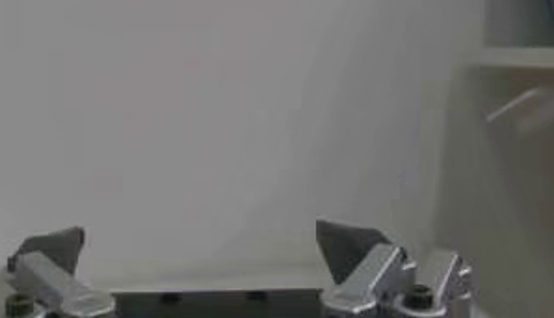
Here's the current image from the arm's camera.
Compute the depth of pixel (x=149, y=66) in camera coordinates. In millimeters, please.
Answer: 586
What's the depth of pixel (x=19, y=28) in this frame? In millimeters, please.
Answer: 539
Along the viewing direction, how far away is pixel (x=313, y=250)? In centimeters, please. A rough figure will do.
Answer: 67
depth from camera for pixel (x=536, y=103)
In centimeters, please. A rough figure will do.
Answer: 61
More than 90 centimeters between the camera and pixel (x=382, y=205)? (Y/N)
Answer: N
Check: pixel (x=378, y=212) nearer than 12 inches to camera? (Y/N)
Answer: N
